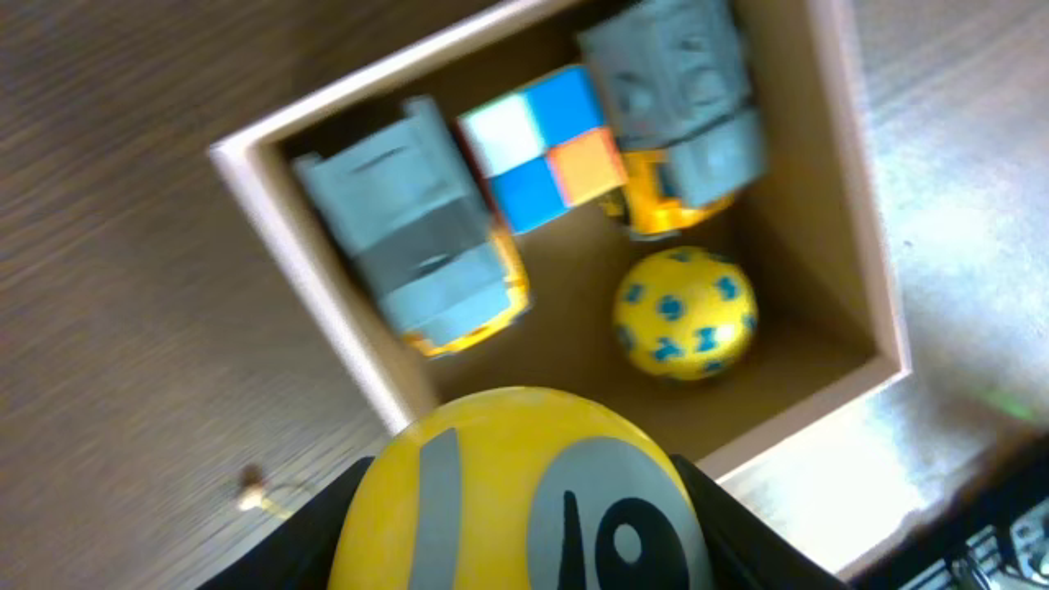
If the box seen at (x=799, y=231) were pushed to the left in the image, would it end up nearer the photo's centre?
Yes
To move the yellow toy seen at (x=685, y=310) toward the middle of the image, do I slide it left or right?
Left
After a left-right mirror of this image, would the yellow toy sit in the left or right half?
Left
